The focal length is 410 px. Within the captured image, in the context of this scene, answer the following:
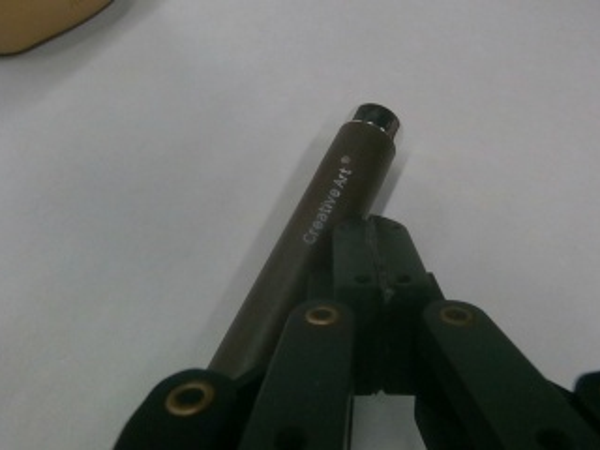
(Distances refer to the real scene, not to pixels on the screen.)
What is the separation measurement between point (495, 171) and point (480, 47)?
0.227 ft

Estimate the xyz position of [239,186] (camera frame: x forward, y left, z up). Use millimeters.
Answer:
(133, 19, 12)

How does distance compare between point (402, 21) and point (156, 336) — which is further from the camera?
point (402, 21)

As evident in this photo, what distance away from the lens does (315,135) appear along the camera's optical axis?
145 millimetres

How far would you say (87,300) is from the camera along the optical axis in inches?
4.45

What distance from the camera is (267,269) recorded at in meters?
0.090

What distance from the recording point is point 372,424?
3.92 inches

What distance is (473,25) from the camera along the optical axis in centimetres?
18.2

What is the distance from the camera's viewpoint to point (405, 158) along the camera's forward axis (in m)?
0.141

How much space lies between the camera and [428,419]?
7.0cm

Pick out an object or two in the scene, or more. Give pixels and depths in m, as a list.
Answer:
- brown marker pen (323,212): 0.091 m

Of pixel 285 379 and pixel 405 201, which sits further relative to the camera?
pixel 405 201

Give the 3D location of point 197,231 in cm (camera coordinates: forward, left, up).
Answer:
(12.4, 3.0, -0.2)

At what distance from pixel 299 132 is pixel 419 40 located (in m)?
0.077

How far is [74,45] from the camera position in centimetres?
16.2

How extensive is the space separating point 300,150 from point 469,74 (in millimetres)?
83

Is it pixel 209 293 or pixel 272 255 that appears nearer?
pixel 272 255

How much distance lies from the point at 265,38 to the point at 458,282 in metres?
0.124
